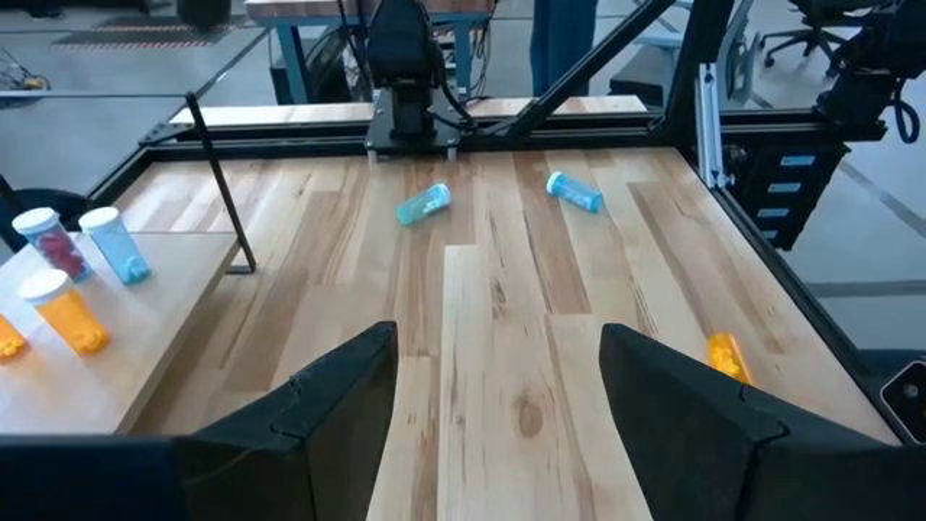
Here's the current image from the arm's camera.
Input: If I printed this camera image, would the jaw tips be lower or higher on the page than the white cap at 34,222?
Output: lower
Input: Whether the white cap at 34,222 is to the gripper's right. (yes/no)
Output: no
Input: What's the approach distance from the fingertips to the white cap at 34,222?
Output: 24.6 centimetres
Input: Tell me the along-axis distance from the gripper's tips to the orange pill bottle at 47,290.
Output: 18.2 centimetres
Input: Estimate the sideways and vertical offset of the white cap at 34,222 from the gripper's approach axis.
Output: 34.1 centimetres left / 3.5 centimetres down
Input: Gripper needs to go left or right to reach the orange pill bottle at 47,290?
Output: left
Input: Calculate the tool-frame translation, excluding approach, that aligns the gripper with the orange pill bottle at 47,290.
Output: 28.5 centimetres left / 6.4 centimetres down
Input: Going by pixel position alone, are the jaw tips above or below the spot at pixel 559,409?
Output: above
